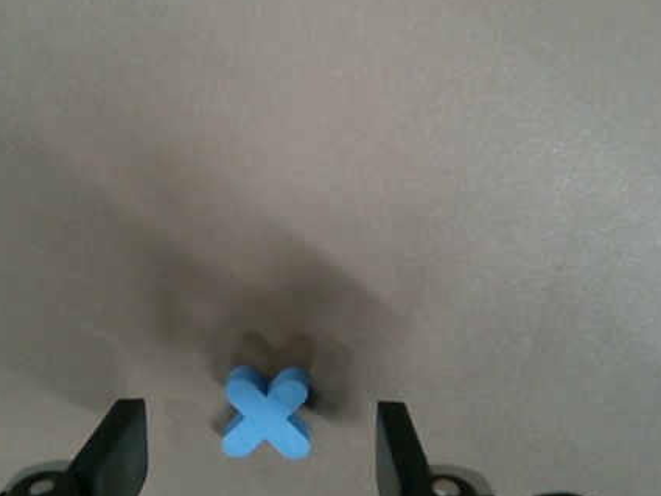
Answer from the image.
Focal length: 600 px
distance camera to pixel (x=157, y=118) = 0.146 m
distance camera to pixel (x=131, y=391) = 0.167 m
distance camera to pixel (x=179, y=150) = 0.148 m
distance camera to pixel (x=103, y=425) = 0.140 m
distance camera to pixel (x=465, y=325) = 0.166 m
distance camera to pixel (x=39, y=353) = 0.162 m
